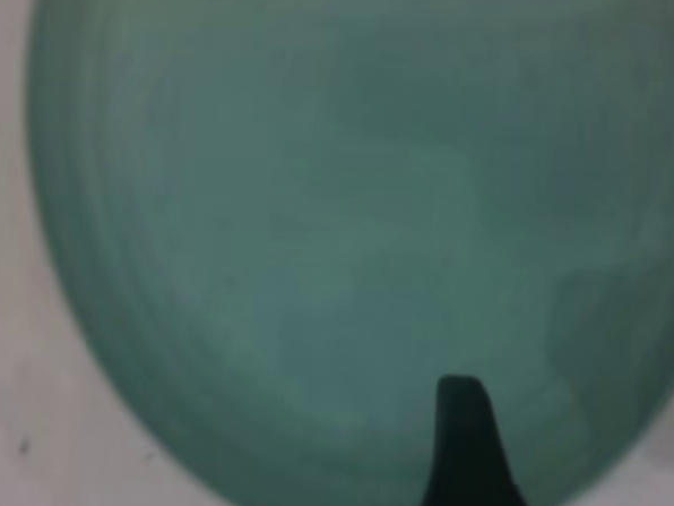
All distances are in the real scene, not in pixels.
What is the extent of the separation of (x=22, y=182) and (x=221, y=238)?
0.351ft

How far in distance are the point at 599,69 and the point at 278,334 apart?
0.378 feet

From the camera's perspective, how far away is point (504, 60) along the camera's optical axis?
15.4 cm

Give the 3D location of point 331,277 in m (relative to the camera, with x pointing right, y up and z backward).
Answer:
(-0.001, -0.007, -0.193)

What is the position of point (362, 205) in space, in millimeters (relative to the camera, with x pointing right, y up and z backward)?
(7, 13, -183)

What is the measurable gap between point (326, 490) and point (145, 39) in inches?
5.90

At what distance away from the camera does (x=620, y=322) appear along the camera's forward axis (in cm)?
15.2

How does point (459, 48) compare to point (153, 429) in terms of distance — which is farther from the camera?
point (153, 429)

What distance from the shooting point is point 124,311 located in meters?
0.24

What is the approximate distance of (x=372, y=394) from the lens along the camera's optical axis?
0.632 ft

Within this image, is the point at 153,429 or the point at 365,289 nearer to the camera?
the point at 365,289

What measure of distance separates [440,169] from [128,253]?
0.12m

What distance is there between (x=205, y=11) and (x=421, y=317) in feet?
0.35

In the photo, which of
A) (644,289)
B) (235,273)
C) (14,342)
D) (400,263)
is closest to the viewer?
(644,289)

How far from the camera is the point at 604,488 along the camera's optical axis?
16.2 centimetres

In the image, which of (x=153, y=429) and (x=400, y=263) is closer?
(x=400, y=263)

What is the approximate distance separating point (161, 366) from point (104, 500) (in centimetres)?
8.2

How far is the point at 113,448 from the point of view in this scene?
0.886ft

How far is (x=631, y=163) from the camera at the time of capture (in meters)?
0.14

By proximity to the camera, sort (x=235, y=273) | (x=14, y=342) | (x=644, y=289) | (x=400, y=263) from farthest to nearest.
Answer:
(x=14, y=342), (x=235, y=273), (x=400, y=263), (x=644, y=289)

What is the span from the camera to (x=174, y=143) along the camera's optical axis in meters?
0.22

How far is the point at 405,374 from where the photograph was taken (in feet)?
0.61

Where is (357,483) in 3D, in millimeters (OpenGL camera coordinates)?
(6, -67, -201)
